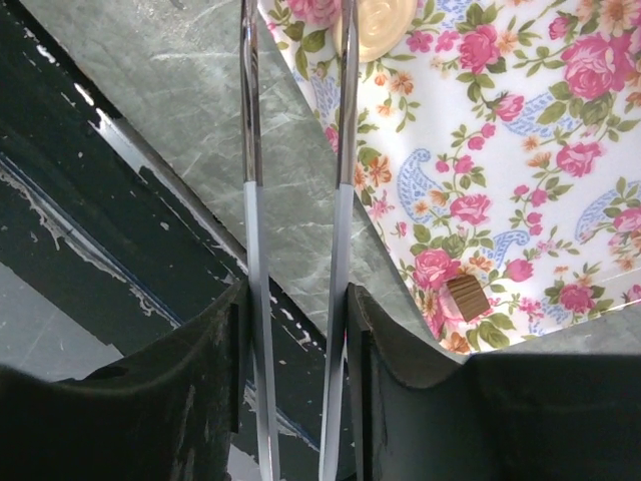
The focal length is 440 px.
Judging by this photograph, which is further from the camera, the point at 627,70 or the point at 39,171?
the point at 39,171

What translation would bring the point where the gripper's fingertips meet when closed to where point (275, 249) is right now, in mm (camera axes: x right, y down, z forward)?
(-19, -13, 94)

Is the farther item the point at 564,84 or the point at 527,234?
the point at 527,234

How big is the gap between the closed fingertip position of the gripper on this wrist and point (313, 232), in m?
0.090

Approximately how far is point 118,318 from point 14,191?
0.093 metres

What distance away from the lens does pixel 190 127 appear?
0.209 metres

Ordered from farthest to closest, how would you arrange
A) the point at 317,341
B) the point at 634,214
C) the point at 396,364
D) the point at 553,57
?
the point at 317,341 → the point at 634,214 → the point at 553,57 → the point at 396,364

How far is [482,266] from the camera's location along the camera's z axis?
0.785 feet

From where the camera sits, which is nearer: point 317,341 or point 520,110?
point 520,110

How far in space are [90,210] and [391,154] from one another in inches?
6.39

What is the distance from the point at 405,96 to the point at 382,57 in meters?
0.020

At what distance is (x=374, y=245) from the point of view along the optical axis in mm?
239

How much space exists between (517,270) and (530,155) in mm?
67

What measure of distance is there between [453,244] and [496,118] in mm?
68

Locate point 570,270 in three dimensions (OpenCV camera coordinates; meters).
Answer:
(0.138, 0.016, 0.238)

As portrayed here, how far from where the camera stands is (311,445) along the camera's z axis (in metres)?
0.329

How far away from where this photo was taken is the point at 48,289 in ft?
0.850

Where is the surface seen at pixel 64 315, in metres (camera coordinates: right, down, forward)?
(-0.161, 0.047, 0.271)

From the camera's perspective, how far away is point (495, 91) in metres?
0.190

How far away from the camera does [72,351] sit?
0.288 m

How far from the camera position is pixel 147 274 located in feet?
0.831

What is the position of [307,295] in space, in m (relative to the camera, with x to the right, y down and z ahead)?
(-0.007, 0.033, 0.260)

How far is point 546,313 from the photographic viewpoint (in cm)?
24.8

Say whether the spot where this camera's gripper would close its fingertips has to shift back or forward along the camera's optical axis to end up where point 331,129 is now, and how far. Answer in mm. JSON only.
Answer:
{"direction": "forward", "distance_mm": 42}

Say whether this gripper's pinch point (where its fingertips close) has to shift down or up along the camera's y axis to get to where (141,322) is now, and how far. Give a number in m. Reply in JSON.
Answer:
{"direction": "down", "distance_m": 0.033}

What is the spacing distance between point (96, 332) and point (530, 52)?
286mm

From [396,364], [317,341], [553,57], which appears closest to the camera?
[396,364]
